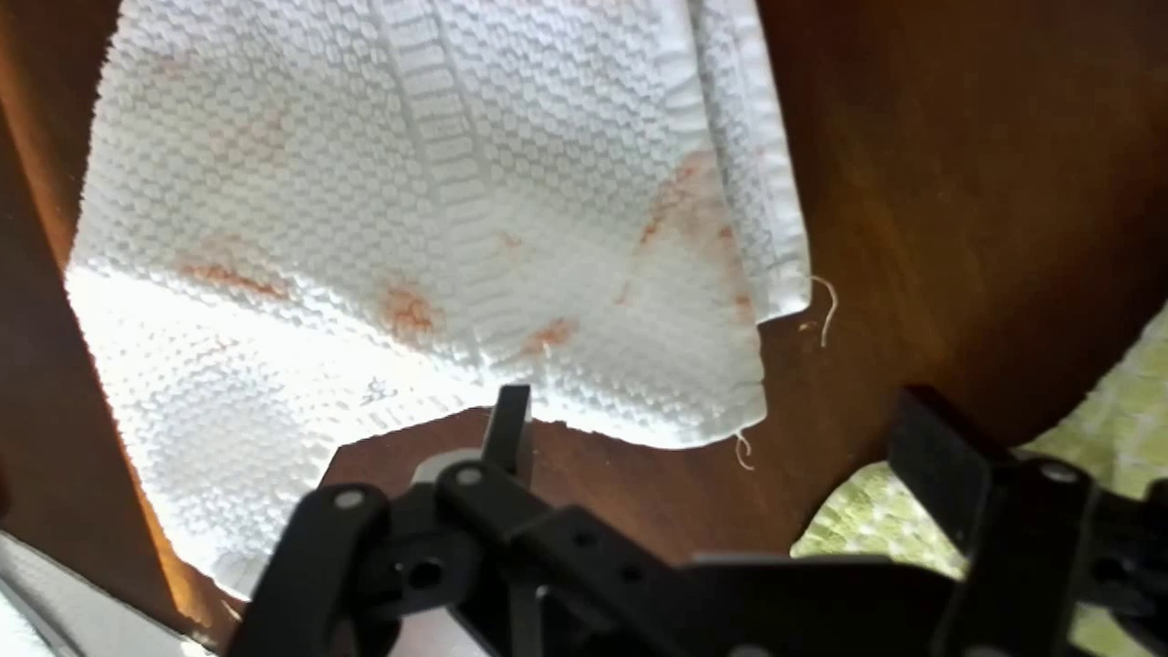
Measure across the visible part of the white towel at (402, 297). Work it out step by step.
Actual span ≈ 20.8 cm
Opposite edges: (68, 297), (809, 297)
Apparent span = 809 - 68 = 741 px
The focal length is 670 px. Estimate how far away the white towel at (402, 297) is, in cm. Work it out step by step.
Distance from the camera = focal length · actual span / apparent span = 670 · 20.8 / 741 = 18.8 cm
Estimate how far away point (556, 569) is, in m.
0.086
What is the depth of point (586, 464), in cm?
22.6
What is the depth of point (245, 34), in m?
0.171
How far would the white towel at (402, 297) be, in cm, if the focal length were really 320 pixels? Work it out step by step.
Distance from the camera = focal length · actual span / apparent span = 320 · 20.8 / 741 = 9.0 cm
